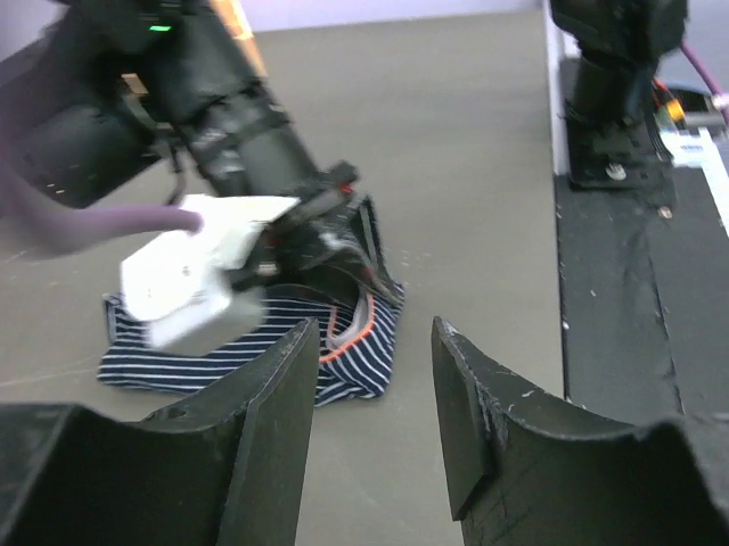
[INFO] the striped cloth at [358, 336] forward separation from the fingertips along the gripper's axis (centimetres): 6.7
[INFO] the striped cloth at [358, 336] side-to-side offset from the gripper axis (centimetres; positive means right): -0.9
